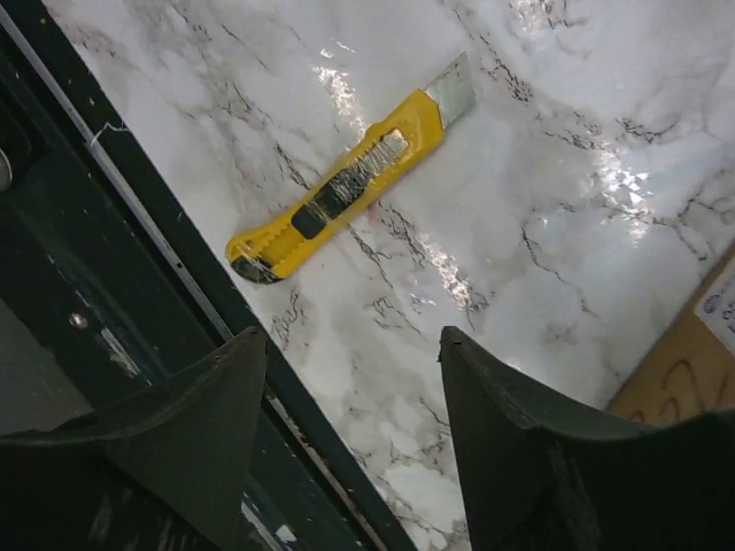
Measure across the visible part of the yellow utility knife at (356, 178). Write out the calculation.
Actual span: about 14.3 cm
Opposite edges: (239, 274), (471, 86)
Span in the image = sqrt((471 - 239)^2 + (274 - 86)^2) = 299 px
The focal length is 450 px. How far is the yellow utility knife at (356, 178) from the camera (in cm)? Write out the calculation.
Depth = focal length * actual span / span in the image = 450 * 14.3 / 299 = 21.5 cm
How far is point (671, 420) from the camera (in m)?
0.170
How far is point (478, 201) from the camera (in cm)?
20.0
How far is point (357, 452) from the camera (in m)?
0.277
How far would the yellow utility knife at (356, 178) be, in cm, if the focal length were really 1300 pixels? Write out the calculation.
Depth = focal length * actual span / span in the image = 1300 * 14.3 / 299 = 62.2 cm
